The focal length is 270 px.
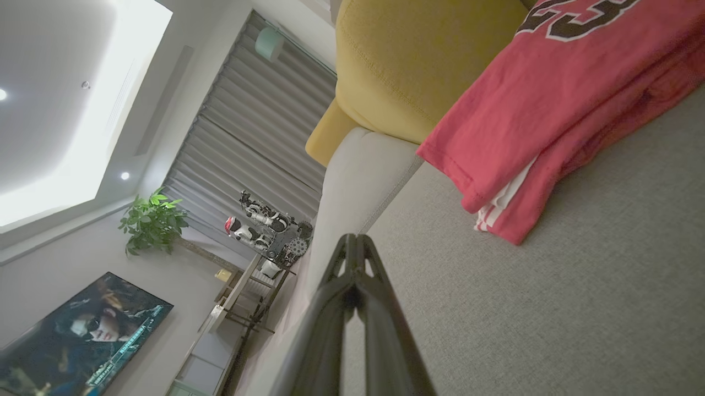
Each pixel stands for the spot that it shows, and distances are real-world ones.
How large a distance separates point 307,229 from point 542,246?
3299 mm

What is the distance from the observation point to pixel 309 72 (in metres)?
3.437

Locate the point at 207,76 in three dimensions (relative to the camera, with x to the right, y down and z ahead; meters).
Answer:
(-1.834, -1.809, 3.361)

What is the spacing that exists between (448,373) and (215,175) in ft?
13.803

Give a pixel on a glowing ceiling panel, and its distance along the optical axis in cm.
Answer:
(72, 110), 228.9 cm

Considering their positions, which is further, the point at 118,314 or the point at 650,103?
the point at 118,314

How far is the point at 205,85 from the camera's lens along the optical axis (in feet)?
11.137

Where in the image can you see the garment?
(522, 110)

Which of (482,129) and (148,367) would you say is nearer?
(482,129)

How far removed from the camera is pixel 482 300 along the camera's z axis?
8.24 inches

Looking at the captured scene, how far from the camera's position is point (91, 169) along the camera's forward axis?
109.45 inches

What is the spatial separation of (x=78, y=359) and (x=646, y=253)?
305.1 cm

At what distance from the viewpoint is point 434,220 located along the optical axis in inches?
12.66

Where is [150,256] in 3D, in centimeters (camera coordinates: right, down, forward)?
(-237.6, 43.4, 313.5)

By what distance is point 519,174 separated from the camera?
20.1 cm

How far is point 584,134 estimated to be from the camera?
17.5 cm

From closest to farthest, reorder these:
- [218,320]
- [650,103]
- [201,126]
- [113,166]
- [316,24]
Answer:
[650,103] < [316,24] < [218,320] < [113,166] < [201,126]

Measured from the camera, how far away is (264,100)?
11.568 feet

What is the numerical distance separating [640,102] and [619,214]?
8.0 cm
